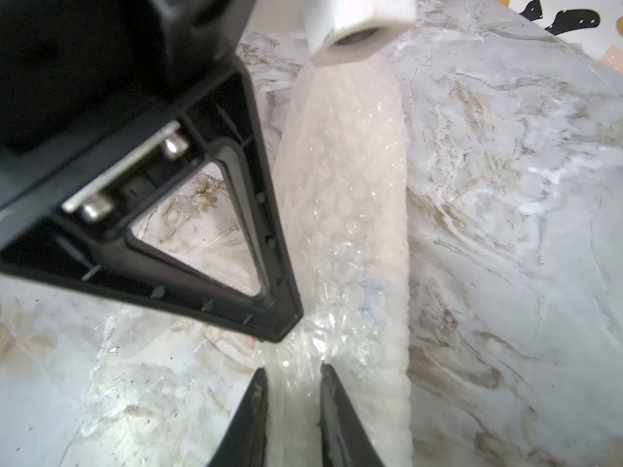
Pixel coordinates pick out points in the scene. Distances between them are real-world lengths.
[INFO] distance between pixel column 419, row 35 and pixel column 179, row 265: 14.9 inches.
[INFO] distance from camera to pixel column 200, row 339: 6.1 inches.
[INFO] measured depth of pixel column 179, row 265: 2.6 inches.
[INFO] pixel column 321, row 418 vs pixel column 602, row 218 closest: Pixel column 321, row 418.
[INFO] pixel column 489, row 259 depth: 7.8 inches.
